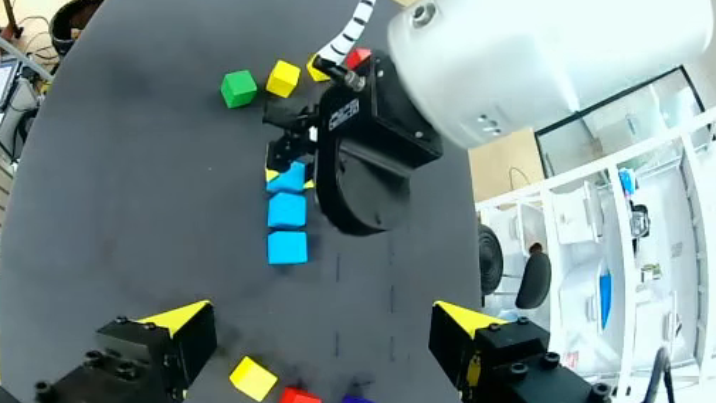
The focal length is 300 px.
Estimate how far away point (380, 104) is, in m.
0.17
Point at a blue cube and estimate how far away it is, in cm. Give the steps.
Pixel: (285, 243)
Endpoints: (268, 248), (306, 248)
Size in the image = 306 - 268 = 38 px
True size ≈ 3.8 cm
Distance = focal length * true size / size in the image = 300 * 3.8 / 38 = 30.0 cm
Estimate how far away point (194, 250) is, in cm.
26.8
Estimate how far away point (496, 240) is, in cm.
120.5
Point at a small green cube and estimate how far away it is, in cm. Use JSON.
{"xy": [237, 90], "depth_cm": 30.2}
